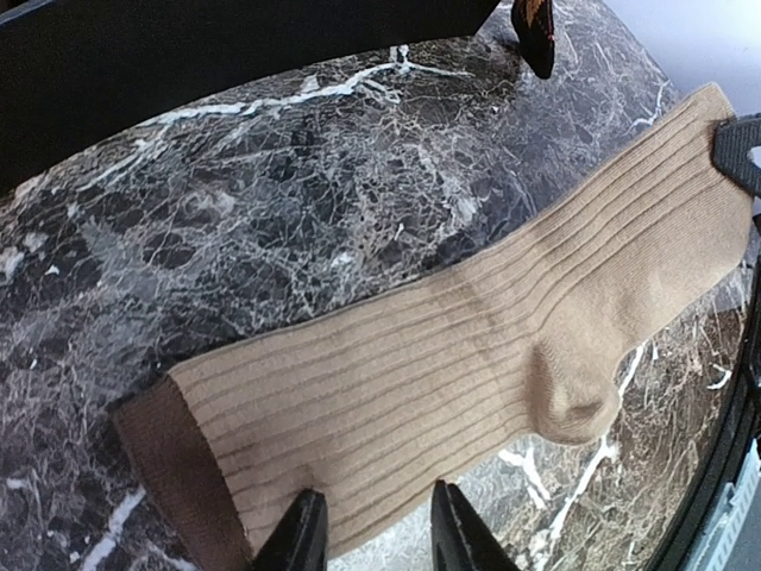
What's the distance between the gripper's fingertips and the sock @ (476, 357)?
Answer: 3.2 inches
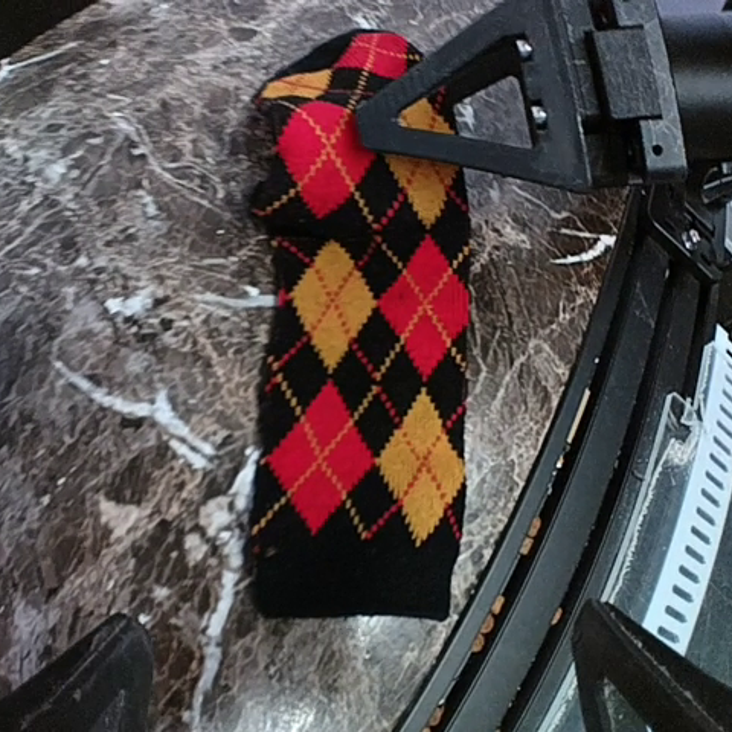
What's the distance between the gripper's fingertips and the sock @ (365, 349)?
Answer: 4.9 inches
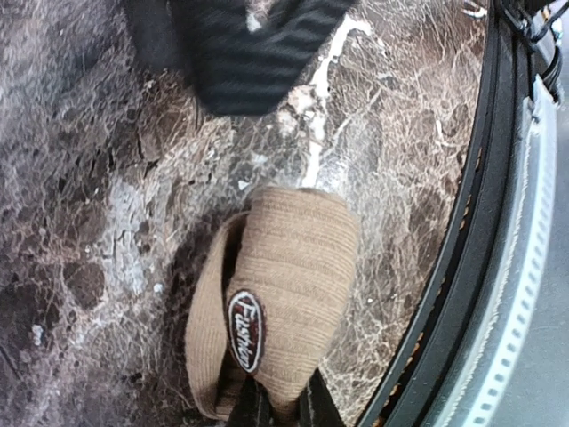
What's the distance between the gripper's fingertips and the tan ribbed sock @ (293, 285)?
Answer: 1.5 inches
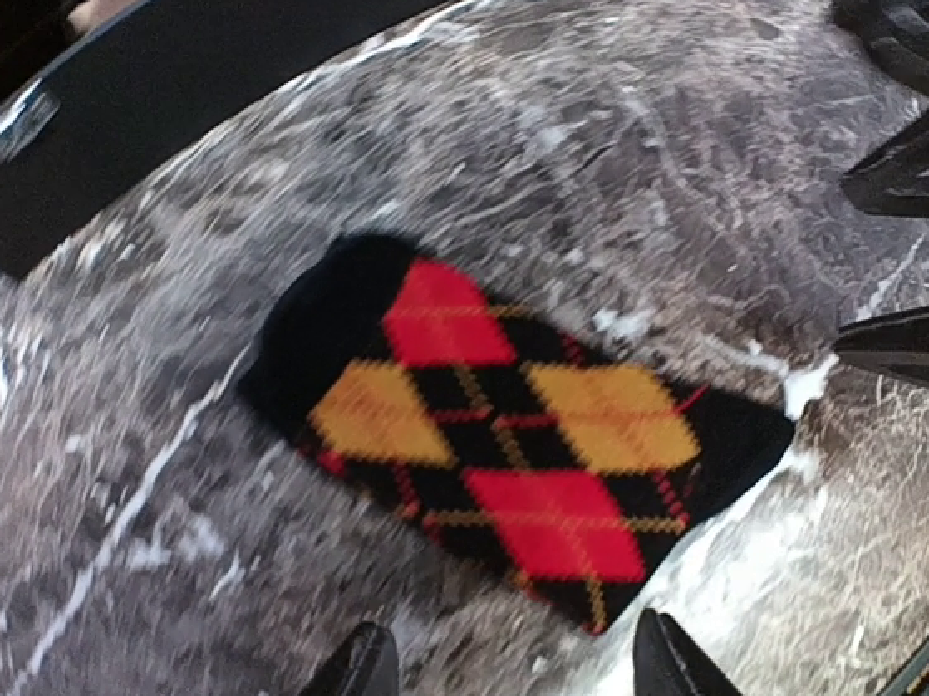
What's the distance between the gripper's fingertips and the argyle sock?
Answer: 3.1 inches
